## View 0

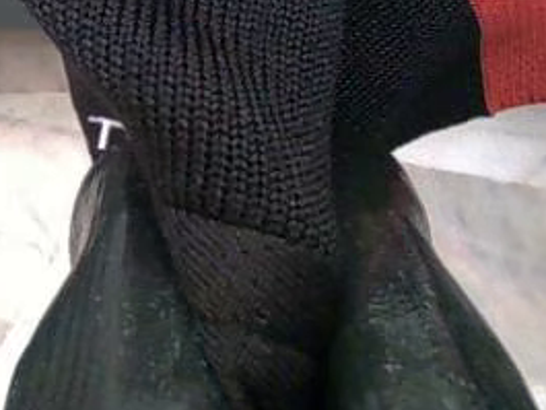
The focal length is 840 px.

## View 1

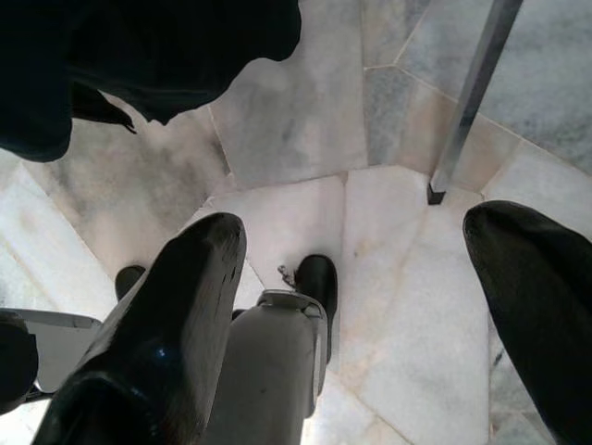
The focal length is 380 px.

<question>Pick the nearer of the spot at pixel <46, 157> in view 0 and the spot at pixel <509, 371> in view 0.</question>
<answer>The spot at pixel <509, 371> in view 0</answer>
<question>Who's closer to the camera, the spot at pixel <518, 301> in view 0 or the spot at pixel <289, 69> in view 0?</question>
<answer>The spot at pixel <289, 69> in view 0</answer>
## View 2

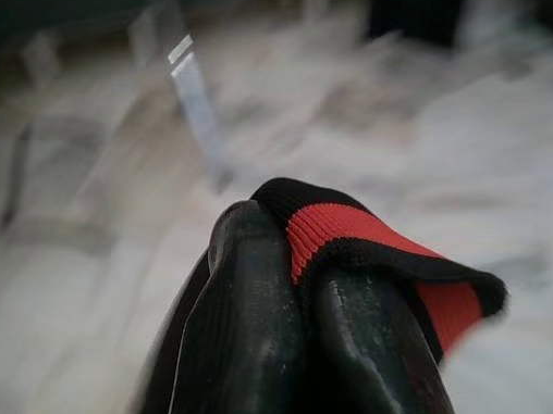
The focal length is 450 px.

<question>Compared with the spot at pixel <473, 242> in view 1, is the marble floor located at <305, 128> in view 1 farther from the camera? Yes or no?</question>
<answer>Yes</answer>
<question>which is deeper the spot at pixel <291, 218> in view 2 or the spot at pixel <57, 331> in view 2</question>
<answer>The spot at pixel <57, 331> in view 2</answer>
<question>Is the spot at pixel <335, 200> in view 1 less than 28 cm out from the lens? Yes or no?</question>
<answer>No</answer>
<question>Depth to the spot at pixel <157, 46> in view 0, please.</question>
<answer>6.3 cm</answer>
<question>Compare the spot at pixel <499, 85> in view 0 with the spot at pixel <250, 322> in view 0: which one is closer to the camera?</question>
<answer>The spot at pixel <250, 322> in view 0</answer>
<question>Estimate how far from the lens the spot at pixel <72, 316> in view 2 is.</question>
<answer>91.6 cm</answer>
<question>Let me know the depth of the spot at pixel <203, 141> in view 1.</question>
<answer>64.0 cm</answer>
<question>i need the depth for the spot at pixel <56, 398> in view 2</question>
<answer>82.4 cm</answer>
